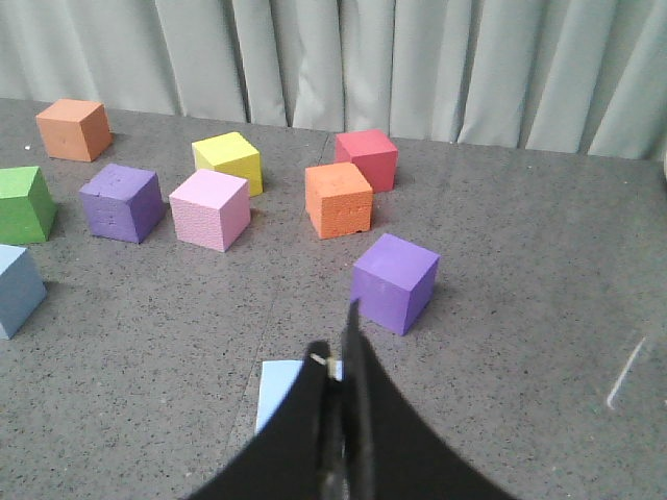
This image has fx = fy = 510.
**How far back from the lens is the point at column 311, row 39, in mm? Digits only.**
712

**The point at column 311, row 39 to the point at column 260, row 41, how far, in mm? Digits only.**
72

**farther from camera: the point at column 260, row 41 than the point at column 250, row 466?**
Yes

